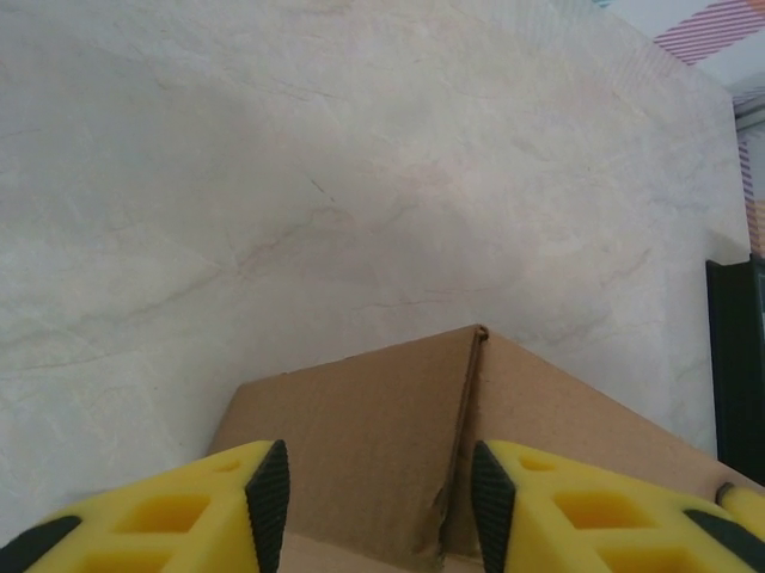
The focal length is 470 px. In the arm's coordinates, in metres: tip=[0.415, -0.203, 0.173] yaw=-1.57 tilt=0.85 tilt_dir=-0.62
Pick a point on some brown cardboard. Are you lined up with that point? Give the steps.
Brown cardboard: pixel (371, 423)
Going straight down, the gripper lands at: (196, 420)
Offset right in the image ≈ 0.014 m
Offset up in the image ≈ 0.006 m
Image right, in the arm's axes = (cos(yaw), sin(yaw)) = (cos(-1.57), sin(-1.57)) = (0.001, -1.000)
Image up, in the arm's axes = (-sin(yaw), cos(yaw)) = (1.000, 0.001)
Move = offset right · image right + offset up · image up = 0.014 · (0.001, -1.000) + 0.006 · (1.000, 0.001) = (0.006, -0.014) m
New position = tip + move = (0.415, -0.203) + (0.006, -0.014) = (0.421, -0.217) m
Distance to move = √(0.006² + (-0.014)²) = 0.015 m
Lined up (within 0.02 m)? 0.015 < 0.02, so yes
